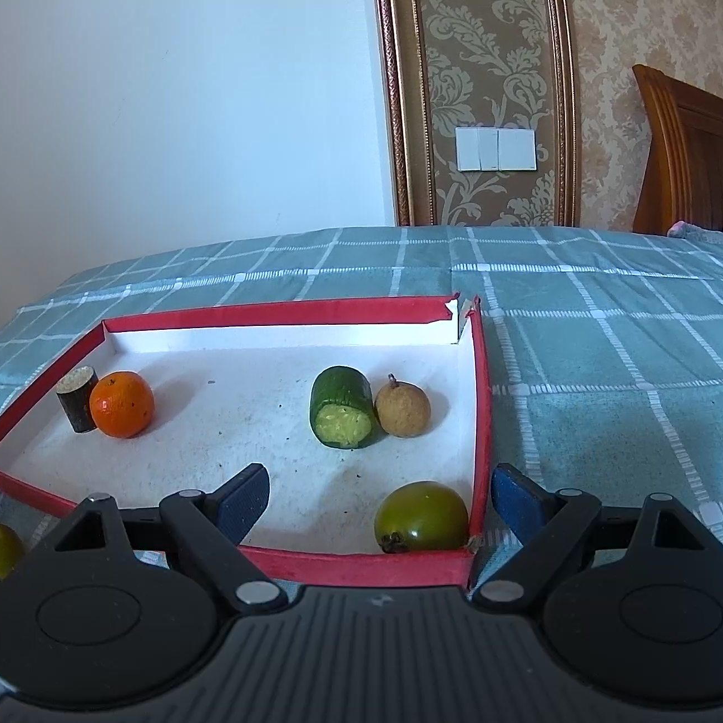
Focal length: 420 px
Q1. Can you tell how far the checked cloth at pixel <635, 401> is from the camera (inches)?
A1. approx. 8.7 inches

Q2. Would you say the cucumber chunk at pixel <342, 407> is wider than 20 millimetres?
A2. yes

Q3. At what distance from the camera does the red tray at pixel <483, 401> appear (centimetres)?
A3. approx. 18.6 centimetres

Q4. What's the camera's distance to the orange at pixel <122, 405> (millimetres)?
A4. approx. 214 millimetres

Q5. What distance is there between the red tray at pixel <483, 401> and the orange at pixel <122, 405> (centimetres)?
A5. approx. 20.3 centimetres

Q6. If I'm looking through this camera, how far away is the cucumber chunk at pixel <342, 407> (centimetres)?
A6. approx. 20.1 centimetres

